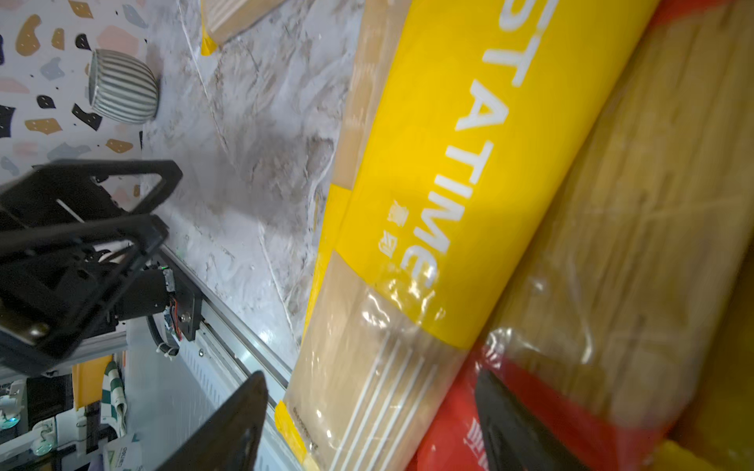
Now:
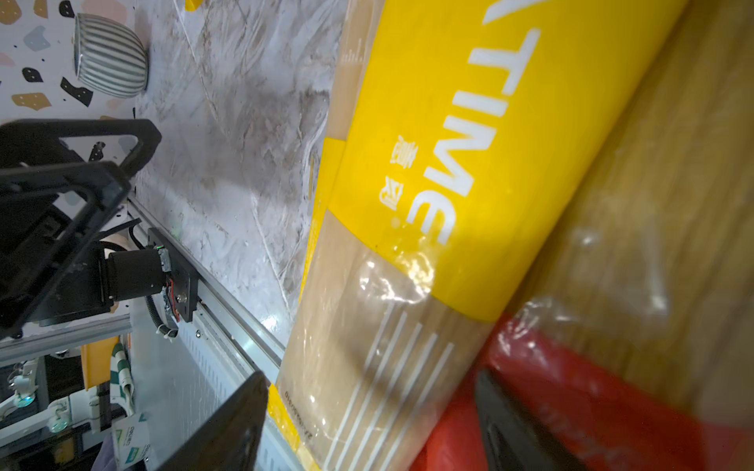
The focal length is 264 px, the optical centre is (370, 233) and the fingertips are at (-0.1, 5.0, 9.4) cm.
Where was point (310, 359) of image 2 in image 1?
[317, 378]
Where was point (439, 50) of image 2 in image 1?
[424, 142]
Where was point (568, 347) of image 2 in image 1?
[524, 368]
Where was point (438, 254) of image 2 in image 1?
[424, 295]
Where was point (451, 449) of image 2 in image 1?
[438, 455]
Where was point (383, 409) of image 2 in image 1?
[381, 420]
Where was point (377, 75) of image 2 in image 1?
[377, 149]
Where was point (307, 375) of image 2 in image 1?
[314, 392]
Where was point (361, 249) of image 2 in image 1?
[362, 286]
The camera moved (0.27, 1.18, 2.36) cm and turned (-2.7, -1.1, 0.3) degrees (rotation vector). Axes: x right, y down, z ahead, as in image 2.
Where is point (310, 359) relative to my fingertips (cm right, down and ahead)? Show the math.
Match in image 1: (317, 378)
Lens distortion: small
With the camera's turn undone = (317, 378) rotated by (2.7, 1.1, -0.3) degrees = (324, 362)
Shift in x = 324 - 310 = 14 px
Pixels from centre = 324 - 370 = -46 px
Depth = (focal length · move right - pixels from centre · move ahead) / shift = (264 · 0.27 - (-46) · 2.36) / 14 = (71.28 - (-108.56)) / 14 = 179.84 / 14 = 12.8 cm
Right of the camera ≈ -3.0 cm
Down from the camera ≈ 5.8 cm
From the fingertips = (right, down, depth) - fingertips = (-3.0, 5.8, 12.8) - (-0.1, 5.0, 9.4) = (-2.9, 0.8, 3.4) cm
Between the fingers? no
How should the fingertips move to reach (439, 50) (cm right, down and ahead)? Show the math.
Match in image 1: (424, 142)
Lens distortion: small
With the camera's turn undone = (424, 142) rotated by (2.7, 1.1, -0.3) degrees = (430, 127)
Shift in y = 127 - 50 = 77 px
Pixels from centre = 127 - 233 = -106 px
Depth = (focal length · move down - pixels from centre · move ahead) / shift = (264 · 1.18 - (-106) · 2.36) / 77 = (311.52 - (-250.16)) / 77 = 561.68 / 77 = 7.3 cm
Right of the camera ≈ 1.9 cm
Down from the camera ≈ -4.8 cm
From the fingertips = (right, down, depth) - fingertips = (1.9, -4.8, 7.3) - (-0.1, 5.0, 9.4) = (2.0, -9.8, -2.1) cm
Between the fingers? no
